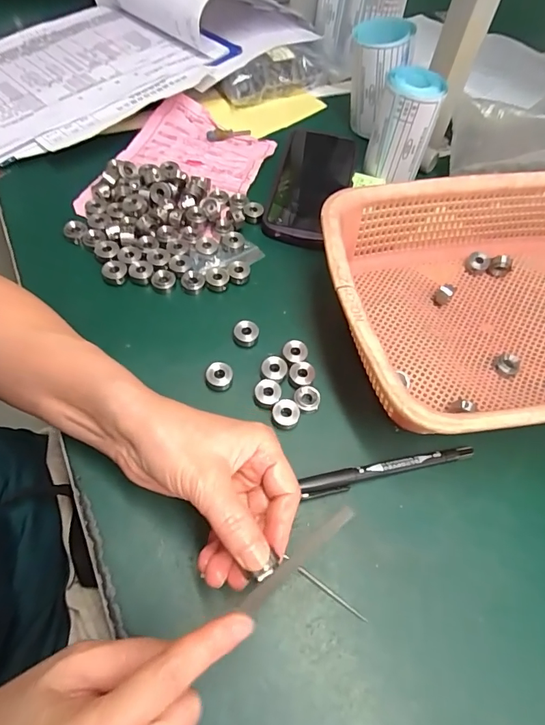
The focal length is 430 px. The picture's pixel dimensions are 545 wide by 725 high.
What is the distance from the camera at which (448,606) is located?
26.5cm

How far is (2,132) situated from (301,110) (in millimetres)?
330

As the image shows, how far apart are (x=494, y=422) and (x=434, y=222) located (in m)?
0.213

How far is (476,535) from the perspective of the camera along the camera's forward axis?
0.287 metres

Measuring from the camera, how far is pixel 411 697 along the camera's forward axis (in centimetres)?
24.3

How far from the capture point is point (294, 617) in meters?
0.257

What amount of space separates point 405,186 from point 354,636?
32.8cm

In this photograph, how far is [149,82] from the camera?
47.6cm

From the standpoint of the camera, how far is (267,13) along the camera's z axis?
0.585 metres

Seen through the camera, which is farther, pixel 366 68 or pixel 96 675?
pixel 366 68

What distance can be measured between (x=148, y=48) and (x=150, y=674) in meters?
0.606

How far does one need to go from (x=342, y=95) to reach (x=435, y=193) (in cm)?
29.7

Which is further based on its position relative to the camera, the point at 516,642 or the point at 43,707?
the point at 516,642

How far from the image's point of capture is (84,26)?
1.792 ft

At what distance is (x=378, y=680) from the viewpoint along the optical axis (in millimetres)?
246

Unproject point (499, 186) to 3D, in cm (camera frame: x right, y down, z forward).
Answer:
(20.0, -15.6, 36.5)

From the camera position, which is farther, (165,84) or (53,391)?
(165,84)

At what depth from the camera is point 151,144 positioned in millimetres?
469

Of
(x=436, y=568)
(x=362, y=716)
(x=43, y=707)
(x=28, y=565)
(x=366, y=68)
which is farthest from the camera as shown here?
(x=366, y=68)

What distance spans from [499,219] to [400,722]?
394mm

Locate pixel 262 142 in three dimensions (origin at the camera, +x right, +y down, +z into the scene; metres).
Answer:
(-0.010, -0.250, 0.482)

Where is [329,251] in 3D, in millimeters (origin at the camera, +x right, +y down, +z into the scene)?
(42, -80, 307)

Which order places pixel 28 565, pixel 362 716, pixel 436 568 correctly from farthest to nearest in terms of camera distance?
pixel 28 565, pixel 436 568, pixel 362 716
